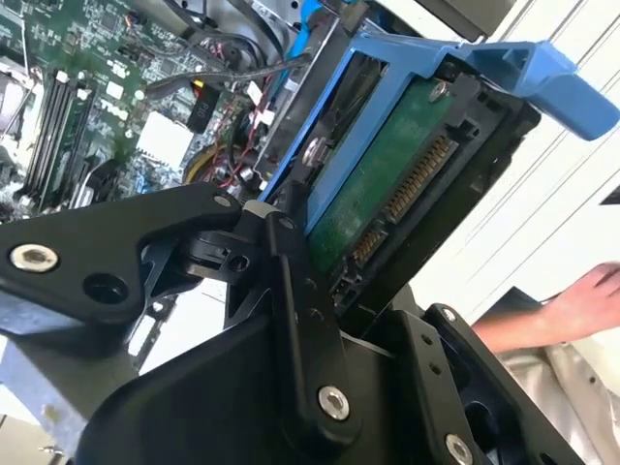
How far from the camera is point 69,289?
6.3 centimetres

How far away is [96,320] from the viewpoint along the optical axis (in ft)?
0.202

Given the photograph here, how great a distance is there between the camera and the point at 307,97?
0.798 ft

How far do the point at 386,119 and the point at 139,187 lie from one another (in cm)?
36.3

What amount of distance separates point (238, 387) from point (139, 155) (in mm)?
385

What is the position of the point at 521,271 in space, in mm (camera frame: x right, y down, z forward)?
(264, 51, 473)

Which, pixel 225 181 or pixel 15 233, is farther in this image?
pixel 225 181

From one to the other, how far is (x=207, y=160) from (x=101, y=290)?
283 mm

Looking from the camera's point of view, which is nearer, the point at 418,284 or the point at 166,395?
the point at 166,395

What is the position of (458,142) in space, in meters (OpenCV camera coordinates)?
(0.035, -0.021, 0.089)

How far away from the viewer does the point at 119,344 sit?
0.067 meters

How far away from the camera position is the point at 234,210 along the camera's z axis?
10.7 centimetres

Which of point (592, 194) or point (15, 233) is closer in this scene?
point (15, 233)

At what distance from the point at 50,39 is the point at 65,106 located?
60mm

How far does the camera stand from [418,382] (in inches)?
3.20

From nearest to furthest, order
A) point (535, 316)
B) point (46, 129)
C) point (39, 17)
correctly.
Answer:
1. point (39, 17)
2. point (46, 129)
3. point (535, 316)

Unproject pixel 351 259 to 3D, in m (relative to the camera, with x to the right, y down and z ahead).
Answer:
(0.012, 0.008, 0.107)

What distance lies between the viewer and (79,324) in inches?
2.39

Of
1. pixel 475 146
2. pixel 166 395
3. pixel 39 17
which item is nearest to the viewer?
pixel 166 395

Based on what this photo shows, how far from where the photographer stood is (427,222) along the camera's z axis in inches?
3.82

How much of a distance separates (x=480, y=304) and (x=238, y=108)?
38.4cm

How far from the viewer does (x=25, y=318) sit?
0.061m

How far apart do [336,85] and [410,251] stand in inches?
4.42
